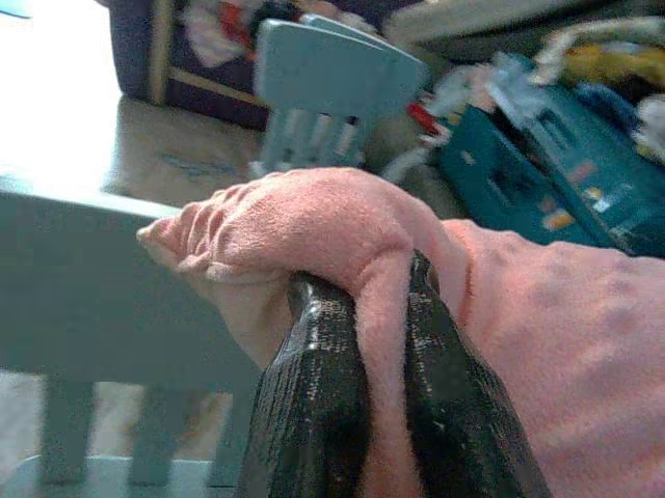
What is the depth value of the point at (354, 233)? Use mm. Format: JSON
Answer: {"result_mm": 80}
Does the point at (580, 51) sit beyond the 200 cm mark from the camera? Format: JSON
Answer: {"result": false}
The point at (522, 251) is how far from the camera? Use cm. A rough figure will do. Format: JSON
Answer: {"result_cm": 15}
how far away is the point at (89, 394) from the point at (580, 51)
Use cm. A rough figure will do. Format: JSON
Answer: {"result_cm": 103}
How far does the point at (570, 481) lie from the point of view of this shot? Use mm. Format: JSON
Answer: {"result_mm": 85}
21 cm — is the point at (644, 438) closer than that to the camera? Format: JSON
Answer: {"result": true}
